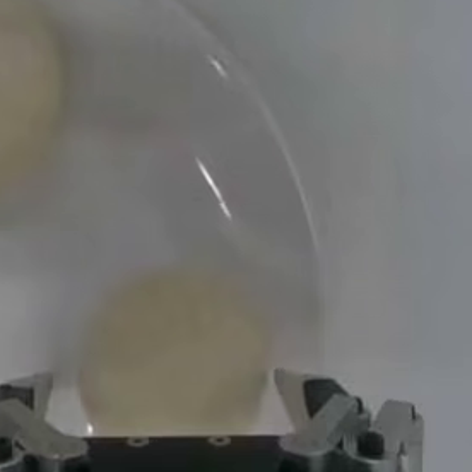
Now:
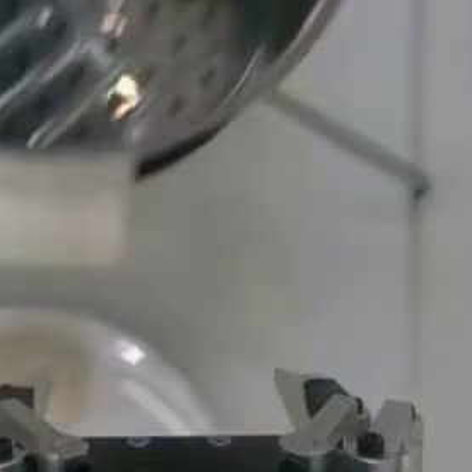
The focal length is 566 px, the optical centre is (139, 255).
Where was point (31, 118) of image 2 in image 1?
out of view
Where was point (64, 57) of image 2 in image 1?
out of view
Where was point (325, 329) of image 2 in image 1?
[449, 42]
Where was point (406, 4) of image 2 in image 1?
out of view
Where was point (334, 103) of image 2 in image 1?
out of view
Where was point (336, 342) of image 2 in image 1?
[463, 66]
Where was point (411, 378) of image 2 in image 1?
out of view
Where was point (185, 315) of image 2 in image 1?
out of view
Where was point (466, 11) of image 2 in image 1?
out of view
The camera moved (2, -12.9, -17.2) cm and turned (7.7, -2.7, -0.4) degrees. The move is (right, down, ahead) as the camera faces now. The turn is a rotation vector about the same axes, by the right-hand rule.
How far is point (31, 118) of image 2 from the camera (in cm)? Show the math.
Match in image 1: out of view, so can't triangulate
Depth by eye ≈ 27.4 cm
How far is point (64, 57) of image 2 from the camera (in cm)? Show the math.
Match in image 1: out of view, so can't triangulate
Depth by eye ≈ 28.0 cm
